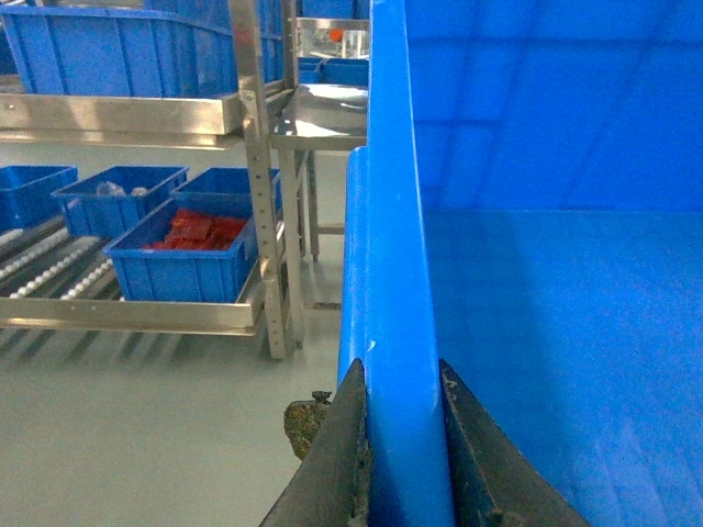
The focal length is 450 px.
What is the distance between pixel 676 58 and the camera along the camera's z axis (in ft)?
0.738

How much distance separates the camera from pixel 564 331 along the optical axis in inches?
10.82

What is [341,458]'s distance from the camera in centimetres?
7.1

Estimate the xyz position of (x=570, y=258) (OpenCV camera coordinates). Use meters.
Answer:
(0.141, -0.010, 0.301)

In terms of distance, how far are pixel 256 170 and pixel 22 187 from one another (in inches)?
46.25

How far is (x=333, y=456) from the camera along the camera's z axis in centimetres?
7.1

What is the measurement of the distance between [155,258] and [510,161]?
107.8 centimetres

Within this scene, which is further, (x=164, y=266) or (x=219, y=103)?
(x=164, y=266)

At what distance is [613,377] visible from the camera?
10.21 inches

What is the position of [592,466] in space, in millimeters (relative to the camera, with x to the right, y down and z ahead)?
(119, 100, 229)

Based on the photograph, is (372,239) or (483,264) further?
(483,264)

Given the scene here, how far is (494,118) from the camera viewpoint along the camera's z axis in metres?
0.261

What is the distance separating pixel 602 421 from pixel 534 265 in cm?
10.4

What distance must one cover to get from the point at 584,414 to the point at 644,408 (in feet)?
0.116

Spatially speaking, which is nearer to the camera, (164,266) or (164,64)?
(164,64)

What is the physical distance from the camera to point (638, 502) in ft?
0.715

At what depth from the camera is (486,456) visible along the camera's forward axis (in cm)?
7.1
